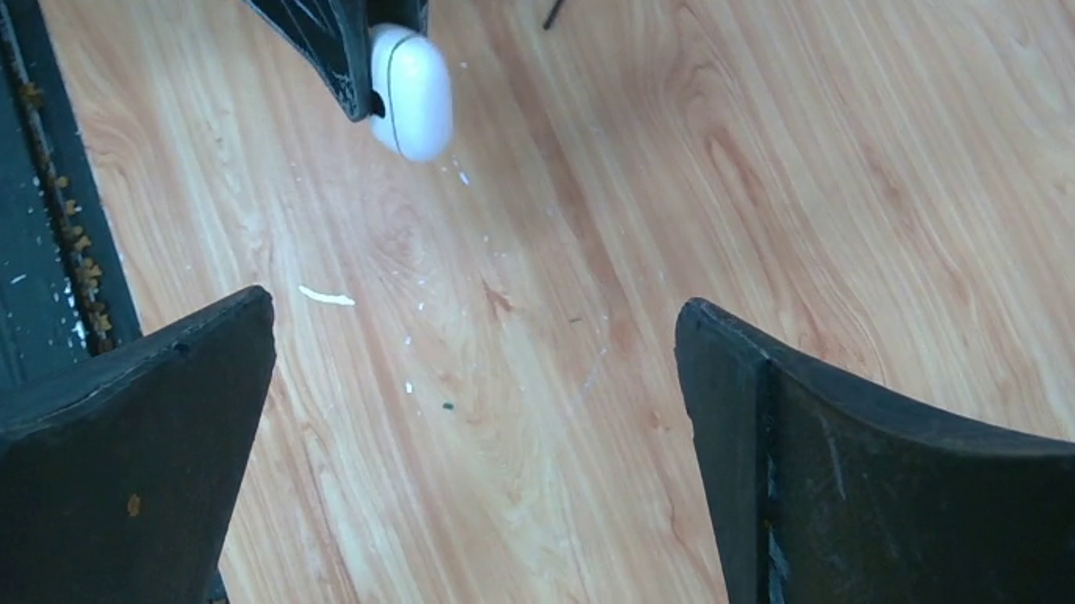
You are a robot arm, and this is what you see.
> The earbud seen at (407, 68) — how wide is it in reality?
Approximately 28 mm.
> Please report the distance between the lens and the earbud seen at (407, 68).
Close to 249 mm.
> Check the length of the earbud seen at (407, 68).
50 mm or so.
